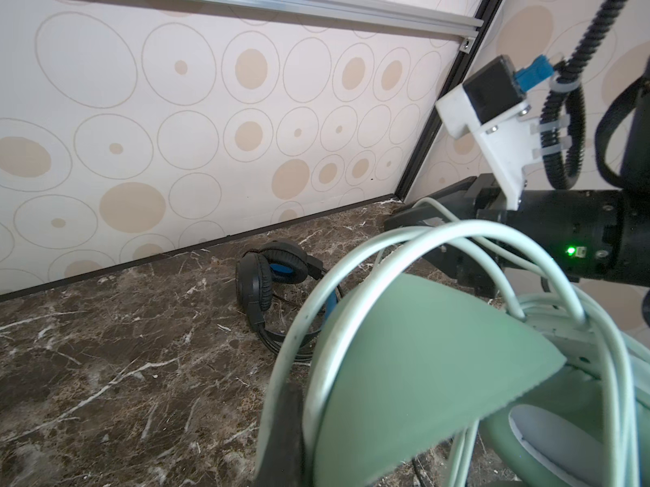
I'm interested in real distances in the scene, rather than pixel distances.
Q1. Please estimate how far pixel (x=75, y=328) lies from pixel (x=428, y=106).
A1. 0.907 m.

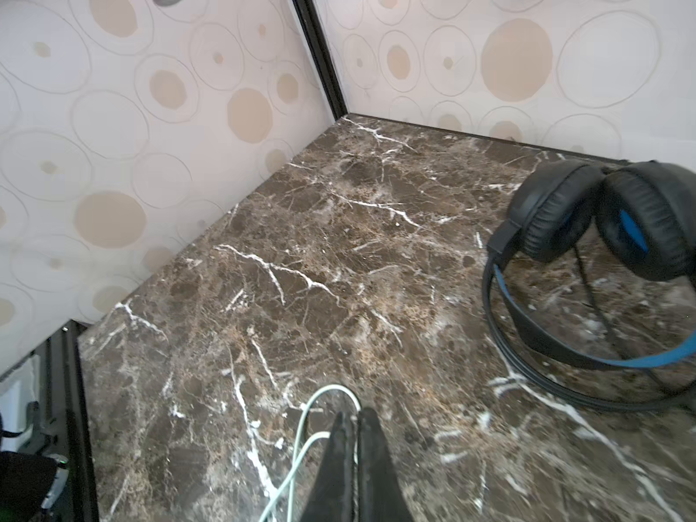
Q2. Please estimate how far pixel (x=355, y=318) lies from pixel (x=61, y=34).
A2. 0.579 m.

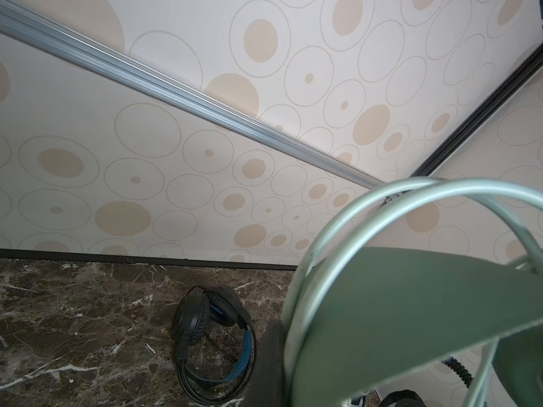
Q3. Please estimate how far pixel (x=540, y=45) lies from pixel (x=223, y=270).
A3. 1.030 m.

